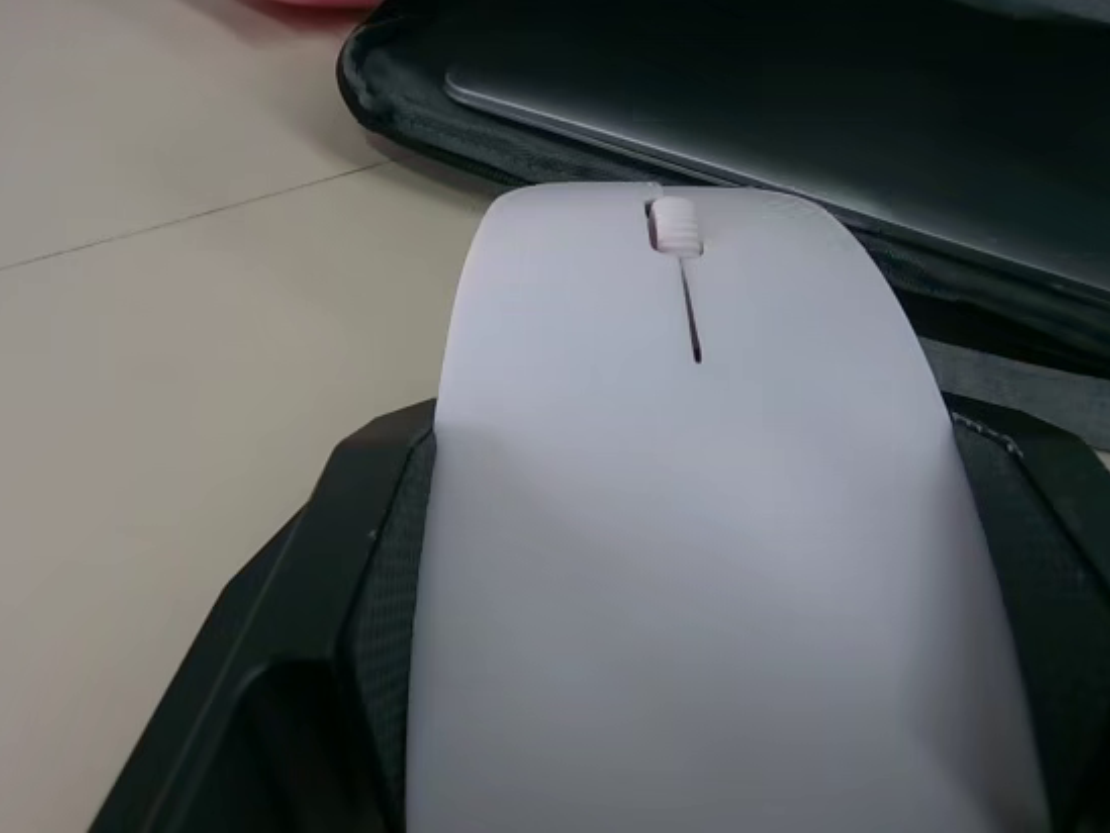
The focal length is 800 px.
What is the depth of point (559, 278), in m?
0.103
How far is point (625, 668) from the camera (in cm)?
6.9
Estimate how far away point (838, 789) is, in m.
0.065
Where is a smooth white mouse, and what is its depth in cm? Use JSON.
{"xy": [710, 611], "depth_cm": 7.2}
